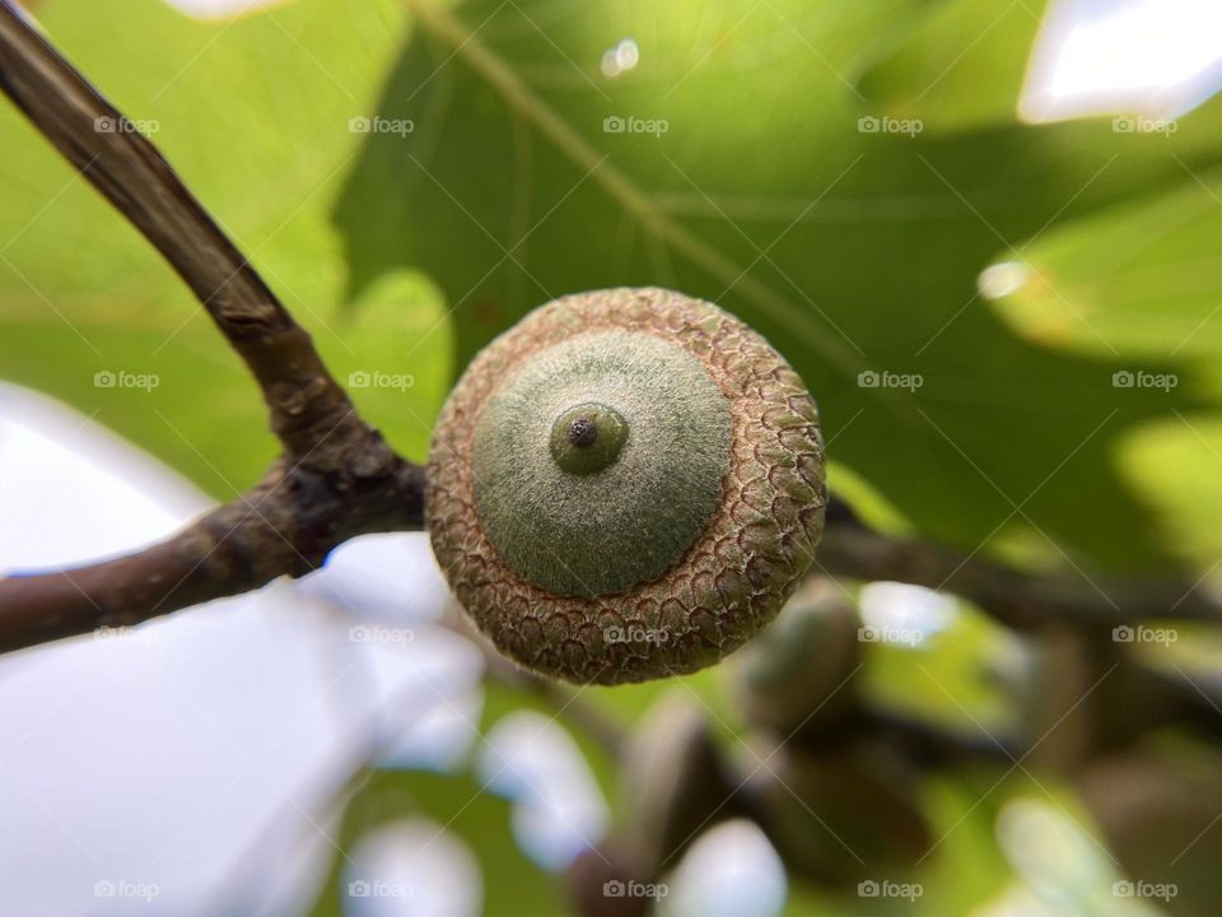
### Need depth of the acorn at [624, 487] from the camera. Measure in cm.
6.7

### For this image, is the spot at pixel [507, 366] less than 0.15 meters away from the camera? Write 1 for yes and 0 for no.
1

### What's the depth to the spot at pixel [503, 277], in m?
0.083

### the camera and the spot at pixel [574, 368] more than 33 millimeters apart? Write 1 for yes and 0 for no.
1

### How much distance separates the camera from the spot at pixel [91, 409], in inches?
3.5

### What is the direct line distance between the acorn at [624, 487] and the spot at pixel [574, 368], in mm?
6

